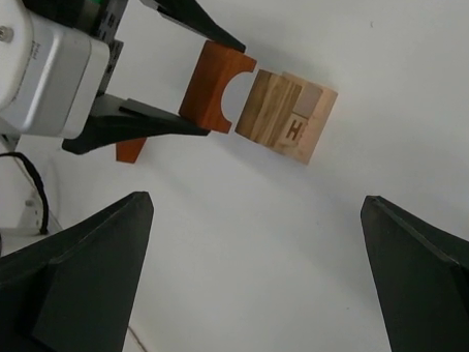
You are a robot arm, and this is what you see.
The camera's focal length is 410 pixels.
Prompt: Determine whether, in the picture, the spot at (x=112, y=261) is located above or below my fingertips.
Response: In the picture, the spot at (x=112, y=261) is below the fingertips.

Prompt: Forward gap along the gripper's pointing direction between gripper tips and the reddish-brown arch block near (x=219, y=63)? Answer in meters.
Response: Depth-wise, along the approach, the reddish-brown arch block near (x=219, y=63) lies in front of the fingers by 0.151 metres.

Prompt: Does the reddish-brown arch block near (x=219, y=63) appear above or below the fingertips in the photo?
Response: In the photo, the reddish-brown arch block near (x=219, y=63) is above the fingertips.

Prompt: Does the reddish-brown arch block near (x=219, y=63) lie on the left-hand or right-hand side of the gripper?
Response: To grasp the reddish-brown arch block near (x=219, y=63), the jaws have to slide left.

